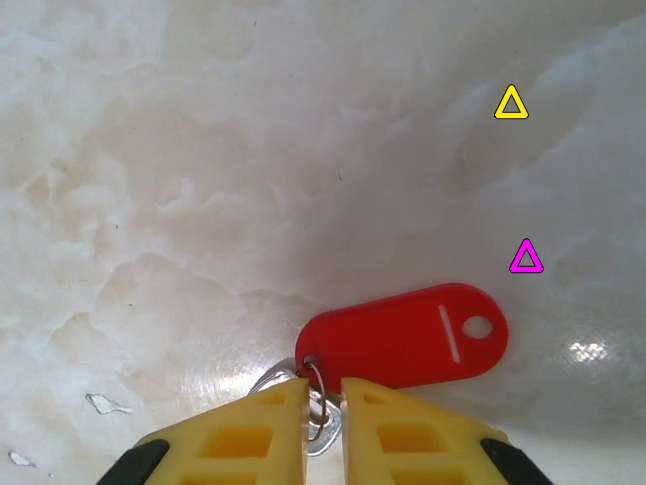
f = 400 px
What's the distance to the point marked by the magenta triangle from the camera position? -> 8.1 centimeters.
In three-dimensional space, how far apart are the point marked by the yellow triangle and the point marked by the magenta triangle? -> 3.1 centimeters.
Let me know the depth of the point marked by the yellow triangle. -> 7.5 centimeters.
